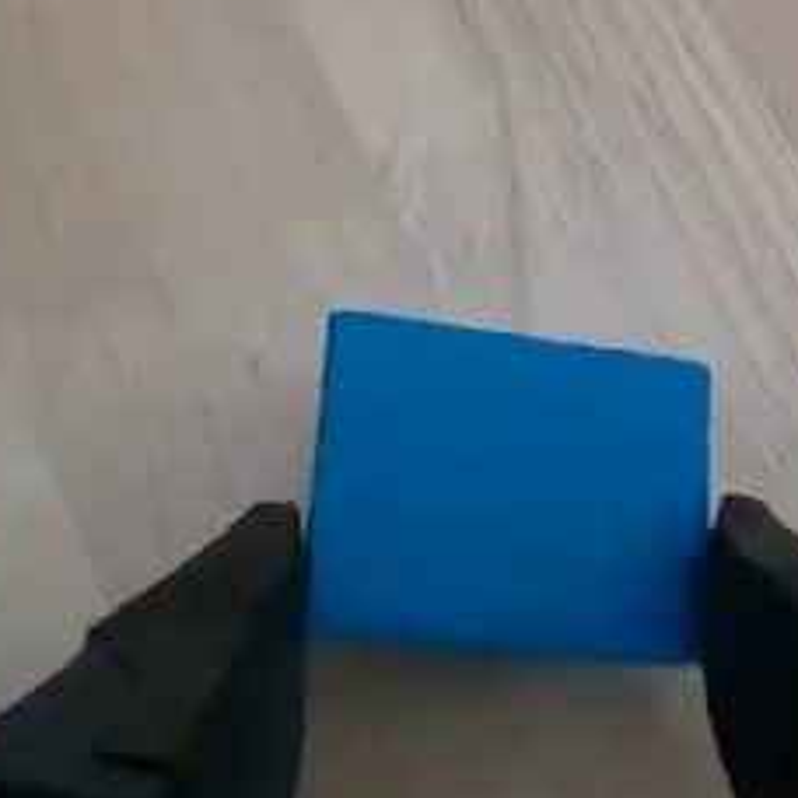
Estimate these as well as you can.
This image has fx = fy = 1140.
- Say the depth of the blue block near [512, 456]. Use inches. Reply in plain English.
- The blue block near [512, 456] appears at a camera distance of 4.1 in.
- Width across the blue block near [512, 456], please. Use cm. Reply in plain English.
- The blue block near [512, 456] measures 3.6 cm across.
